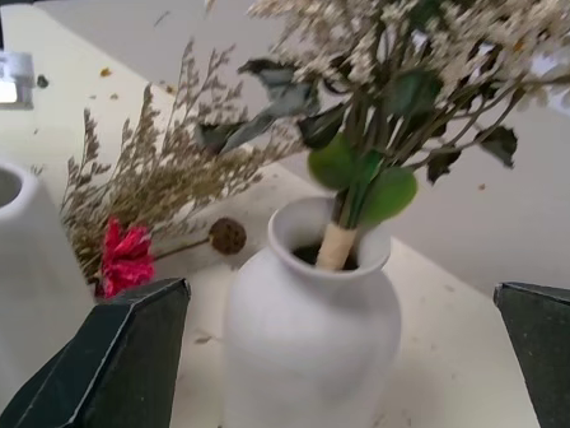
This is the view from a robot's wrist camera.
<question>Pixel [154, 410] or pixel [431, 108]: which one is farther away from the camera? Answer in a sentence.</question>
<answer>Pixel [431, 108] is deeper.</answer>
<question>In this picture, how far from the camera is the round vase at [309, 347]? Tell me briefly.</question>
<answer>0.198 m, roughly.</answer>
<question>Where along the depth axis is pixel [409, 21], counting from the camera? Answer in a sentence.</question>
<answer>The depth is 0.151 m.</answer>
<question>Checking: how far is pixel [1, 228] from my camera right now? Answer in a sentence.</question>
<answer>The depth is 0.171 m.</answer>
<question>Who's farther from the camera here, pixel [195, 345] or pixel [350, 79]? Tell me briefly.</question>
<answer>pixel [195, 345]</answer>
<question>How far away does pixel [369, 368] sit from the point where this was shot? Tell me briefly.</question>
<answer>Approximately 0.204 m.</answer>
